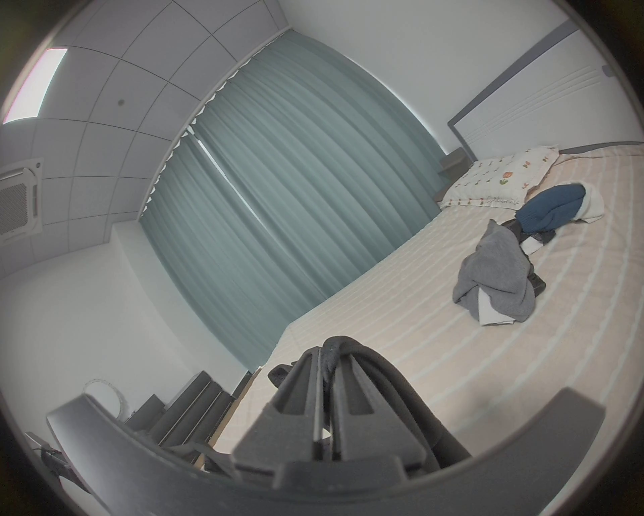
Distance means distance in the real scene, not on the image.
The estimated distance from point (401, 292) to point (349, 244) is 3ft.
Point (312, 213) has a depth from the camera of 5ft.
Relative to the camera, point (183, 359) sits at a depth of 5ft.
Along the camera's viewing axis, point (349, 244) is 5ft out.
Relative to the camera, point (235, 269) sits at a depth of 6ft.
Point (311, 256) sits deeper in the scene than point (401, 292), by 3ft.
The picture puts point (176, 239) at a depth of 6ft.
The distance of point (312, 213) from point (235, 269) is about 3ft.
